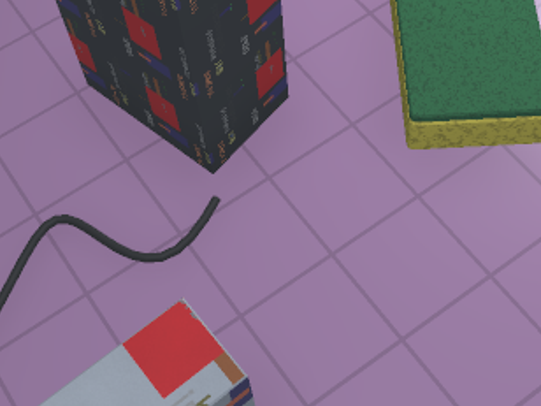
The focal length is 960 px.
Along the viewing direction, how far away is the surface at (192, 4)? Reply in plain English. 15.2 inches, roughly.
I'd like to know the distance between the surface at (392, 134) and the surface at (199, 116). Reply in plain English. That's roughly 4.3 inches.
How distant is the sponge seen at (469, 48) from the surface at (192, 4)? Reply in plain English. Close to 6.5 inches.
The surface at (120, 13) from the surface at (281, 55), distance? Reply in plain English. About 3.7 inches.
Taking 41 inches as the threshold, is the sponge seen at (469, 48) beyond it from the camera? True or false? false
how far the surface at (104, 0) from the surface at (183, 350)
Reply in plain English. Roughly 6.5 inches in a straight line.
